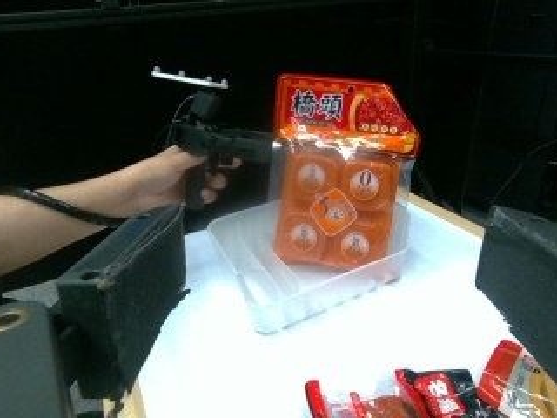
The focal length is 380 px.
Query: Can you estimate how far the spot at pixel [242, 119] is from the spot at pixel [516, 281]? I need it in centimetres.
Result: It comes to 126.3 centimetres.
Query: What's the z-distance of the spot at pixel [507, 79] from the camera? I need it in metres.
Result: I'd say 1.402 metres.
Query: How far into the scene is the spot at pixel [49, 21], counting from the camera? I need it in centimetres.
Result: About 96.3 centimetres from the camera.
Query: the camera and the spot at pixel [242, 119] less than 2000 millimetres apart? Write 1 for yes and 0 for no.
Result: 1
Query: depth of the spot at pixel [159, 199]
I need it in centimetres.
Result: Close to 47.9 centimetres.
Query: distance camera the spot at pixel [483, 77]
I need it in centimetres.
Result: Approximately 140.7 centimetres.
